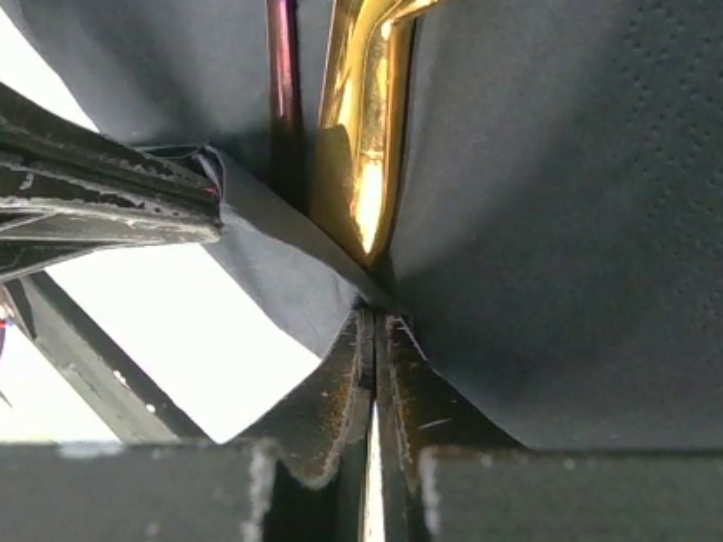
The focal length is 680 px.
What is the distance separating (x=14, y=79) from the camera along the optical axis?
24.0cm

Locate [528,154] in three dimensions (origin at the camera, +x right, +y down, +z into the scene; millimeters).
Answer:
(25, -18, 102)

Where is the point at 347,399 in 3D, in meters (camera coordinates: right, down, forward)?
(-0.002, 0.018, 0.094)

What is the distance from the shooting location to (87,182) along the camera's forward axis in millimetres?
146

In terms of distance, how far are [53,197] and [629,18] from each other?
0.12 meters

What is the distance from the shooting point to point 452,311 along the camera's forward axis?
13.8 centimetres

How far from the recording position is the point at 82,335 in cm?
40.0

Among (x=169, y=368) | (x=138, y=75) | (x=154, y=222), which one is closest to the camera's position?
(x=154, y=222)

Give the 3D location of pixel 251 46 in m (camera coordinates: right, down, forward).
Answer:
(-0.022, -0.045, 0.136)

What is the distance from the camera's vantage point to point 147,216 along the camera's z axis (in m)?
0.15

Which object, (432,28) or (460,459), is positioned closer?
(460,459)

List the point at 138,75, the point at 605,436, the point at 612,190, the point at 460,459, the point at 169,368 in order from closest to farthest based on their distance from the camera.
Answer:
the point at 460,459 → the point at 612,190 → the point at 605,436 → the point at 138,75 → the point at 169,368

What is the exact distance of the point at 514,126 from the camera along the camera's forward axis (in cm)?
10.1

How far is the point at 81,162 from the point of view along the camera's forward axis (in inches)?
5.80

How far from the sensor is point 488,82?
100 mm

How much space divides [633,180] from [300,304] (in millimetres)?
101

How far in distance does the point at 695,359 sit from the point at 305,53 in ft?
0.28

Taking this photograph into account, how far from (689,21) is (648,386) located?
0.06m

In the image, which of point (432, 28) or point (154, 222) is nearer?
point (432, 28)

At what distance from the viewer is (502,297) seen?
4.91 inches

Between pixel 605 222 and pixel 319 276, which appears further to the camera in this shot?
pixel 319 276

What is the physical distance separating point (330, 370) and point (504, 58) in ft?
0.17

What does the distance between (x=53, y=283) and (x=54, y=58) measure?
211 millimetres
